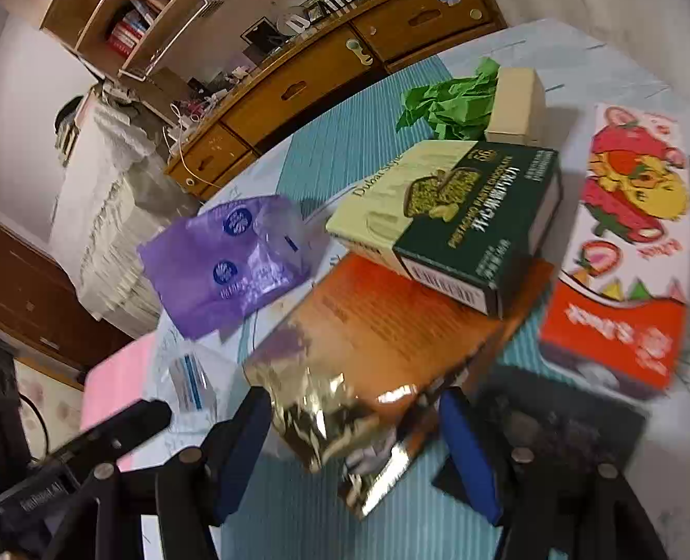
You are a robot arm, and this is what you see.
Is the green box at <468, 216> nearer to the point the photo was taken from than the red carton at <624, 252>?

No.

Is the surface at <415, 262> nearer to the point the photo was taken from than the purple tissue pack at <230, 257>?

Yes.

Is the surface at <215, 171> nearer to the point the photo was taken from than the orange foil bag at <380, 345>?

No.

